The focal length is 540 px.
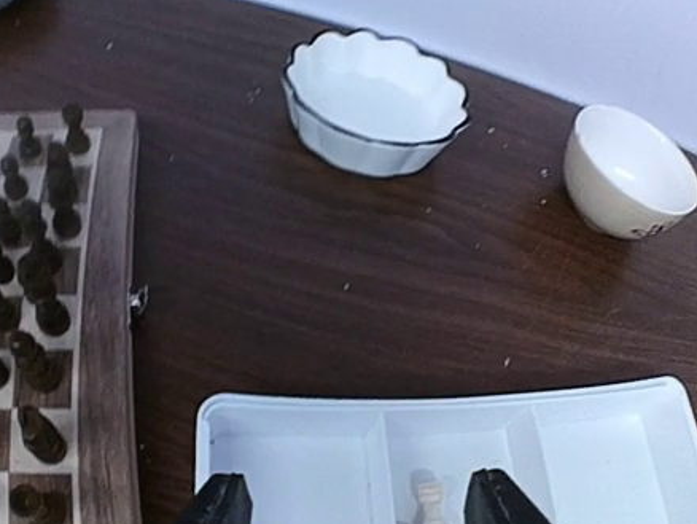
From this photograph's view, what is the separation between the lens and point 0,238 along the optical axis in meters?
0.26

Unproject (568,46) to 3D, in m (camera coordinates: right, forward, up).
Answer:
(0.229, 0.494, 0.218)

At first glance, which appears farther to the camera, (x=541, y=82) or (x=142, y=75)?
(x=541, y=82)

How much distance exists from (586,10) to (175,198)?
16.67 inches

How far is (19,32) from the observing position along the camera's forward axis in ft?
1.31

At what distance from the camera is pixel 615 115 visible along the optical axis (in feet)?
1.28

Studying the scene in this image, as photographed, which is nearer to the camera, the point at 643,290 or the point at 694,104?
the point at 643,290

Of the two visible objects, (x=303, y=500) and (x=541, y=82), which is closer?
(x=303, y=500)

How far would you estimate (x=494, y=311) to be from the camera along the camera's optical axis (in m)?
0.33

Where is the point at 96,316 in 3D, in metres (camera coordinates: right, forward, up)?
(-0.125, 0.249, -0.029)

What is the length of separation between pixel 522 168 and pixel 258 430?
30.1 centimetres

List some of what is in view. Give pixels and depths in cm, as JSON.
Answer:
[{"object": "white tray", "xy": [597, 446], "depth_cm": 28.6}]

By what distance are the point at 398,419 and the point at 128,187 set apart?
20.0 centimetres

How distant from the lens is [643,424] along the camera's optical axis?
0.975 ft

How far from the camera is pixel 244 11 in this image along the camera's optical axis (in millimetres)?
479

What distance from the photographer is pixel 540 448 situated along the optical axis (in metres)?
0.25

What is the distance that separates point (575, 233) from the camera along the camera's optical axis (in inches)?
15.48

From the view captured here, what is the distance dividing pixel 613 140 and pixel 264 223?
289mm
